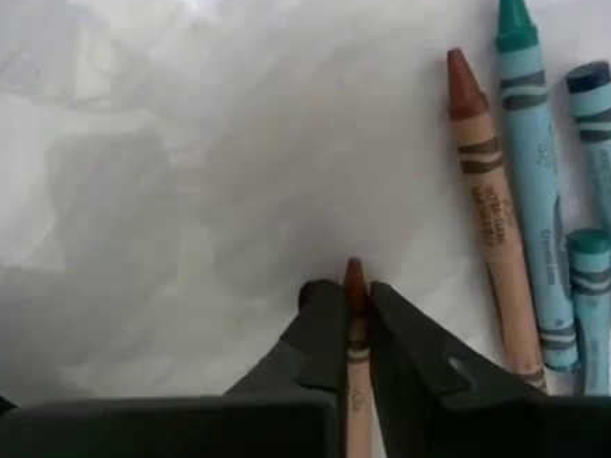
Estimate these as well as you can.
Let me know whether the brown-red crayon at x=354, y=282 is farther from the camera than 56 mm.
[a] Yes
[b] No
[a] Yes
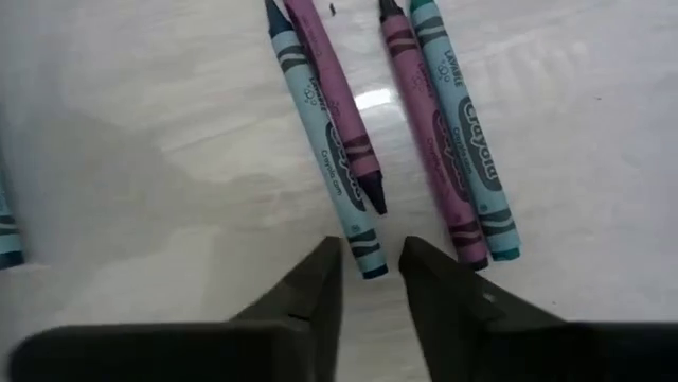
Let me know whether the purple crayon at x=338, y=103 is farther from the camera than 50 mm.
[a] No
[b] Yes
[b] Yes
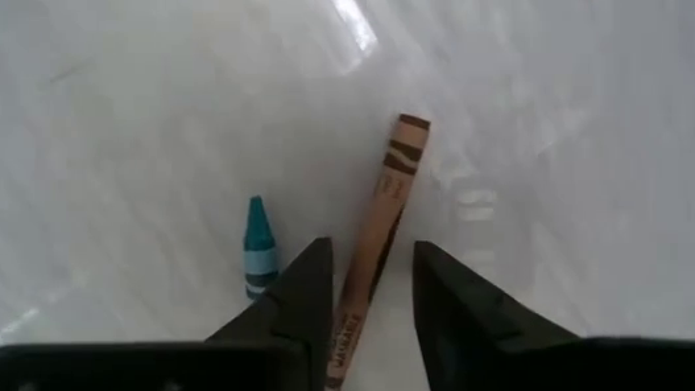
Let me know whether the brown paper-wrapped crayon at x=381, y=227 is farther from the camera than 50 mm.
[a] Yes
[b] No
[a] Yes
